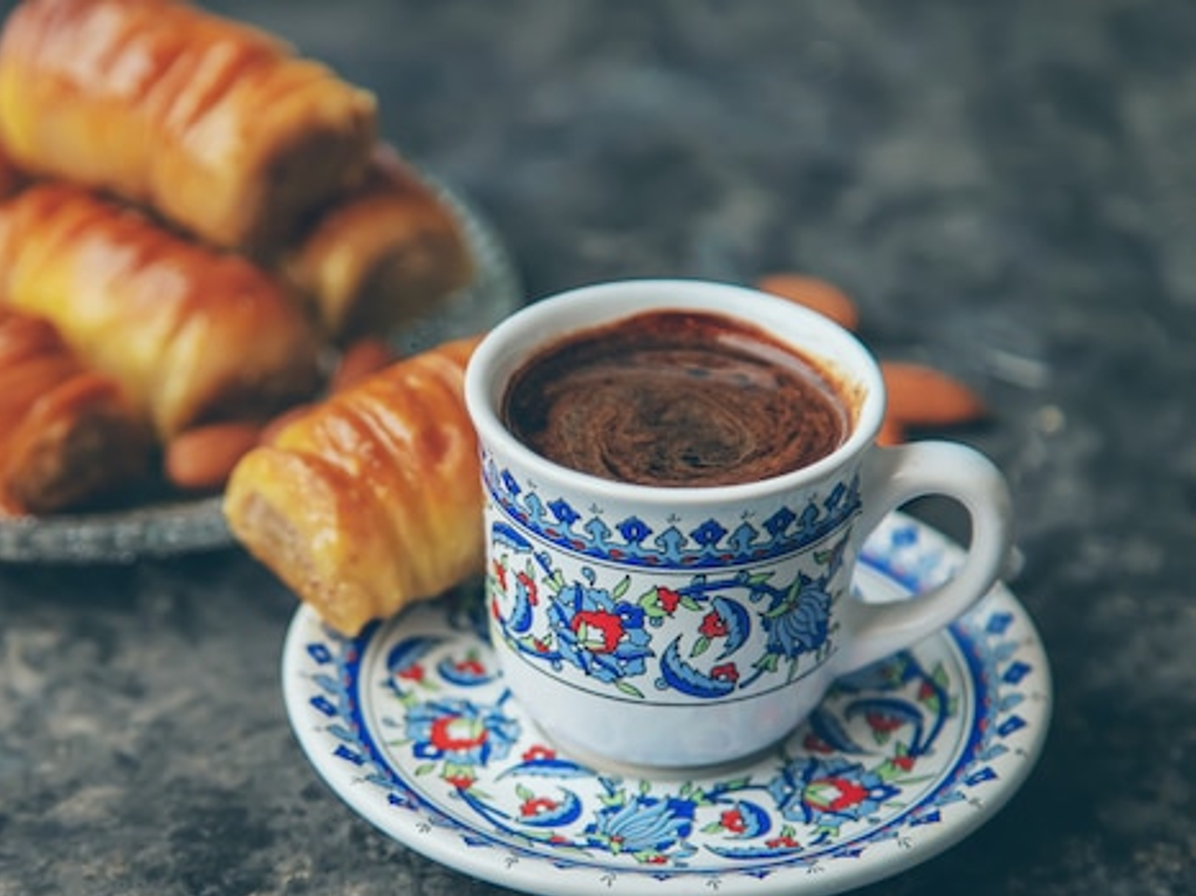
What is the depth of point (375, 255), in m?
0.571
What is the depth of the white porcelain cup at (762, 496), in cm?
43.1
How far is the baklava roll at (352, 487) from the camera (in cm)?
47.3
